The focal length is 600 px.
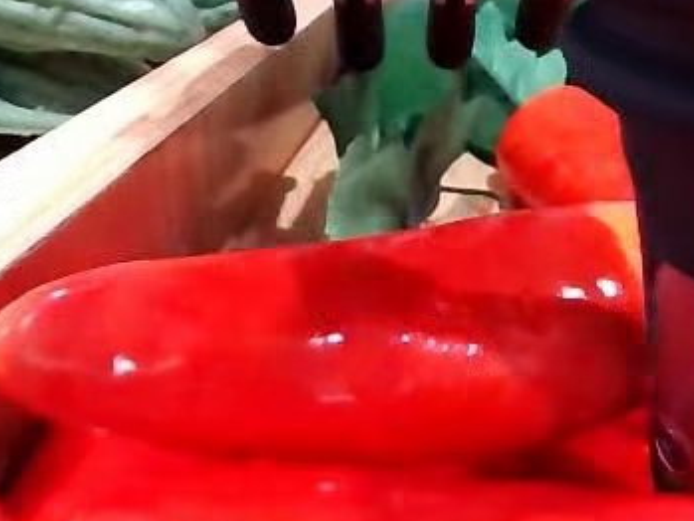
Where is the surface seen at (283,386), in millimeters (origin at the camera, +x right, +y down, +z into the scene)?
(-8, 16, 83)

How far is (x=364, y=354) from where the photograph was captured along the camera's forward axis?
83mm

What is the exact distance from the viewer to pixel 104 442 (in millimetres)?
89

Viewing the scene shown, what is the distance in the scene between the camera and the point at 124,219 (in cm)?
10.8

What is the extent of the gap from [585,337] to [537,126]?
0.406ft

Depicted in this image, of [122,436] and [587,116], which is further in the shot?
[587,116]

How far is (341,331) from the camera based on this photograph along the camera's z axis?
0.085 metres

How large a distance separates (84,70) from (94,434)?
11.9cm

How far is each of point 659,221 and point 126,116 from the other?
98mm

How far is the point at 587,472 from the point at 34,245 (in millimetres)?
81

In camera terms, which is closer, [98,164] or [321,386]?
[321,386]

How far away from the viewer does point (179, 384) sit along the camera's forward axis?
0.277 ft

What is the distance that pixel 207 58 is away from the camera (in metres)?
0.147

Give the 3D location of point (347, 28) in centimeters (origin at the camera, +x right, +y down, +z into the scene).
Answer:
(0.0, -6.4, 16.2)

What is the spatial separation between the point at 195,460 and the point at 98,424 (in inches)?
0.54

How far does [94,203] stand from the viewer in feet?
0.326

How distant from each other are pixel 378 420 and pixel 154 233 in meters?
0.062

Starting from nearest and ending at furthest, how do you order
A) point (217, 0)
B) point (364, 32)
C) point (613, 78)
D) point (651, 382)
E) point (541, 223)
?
1. point (613, 78)
2. point (651, 382)
3. point (541, 223)
4. point (364, 32)
5. point (217, 0)

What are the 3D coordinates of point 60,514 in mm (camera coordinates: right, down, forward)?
(-36, 32, 85)

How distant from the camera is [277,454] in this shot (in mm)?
85

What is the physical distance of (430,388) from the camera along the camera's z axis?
0.257ft

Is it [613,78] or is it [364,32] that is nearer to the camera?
[613,78]

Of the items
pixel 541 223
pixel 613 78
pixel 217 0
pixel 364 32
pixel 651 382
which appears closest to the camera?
pixel 613 78
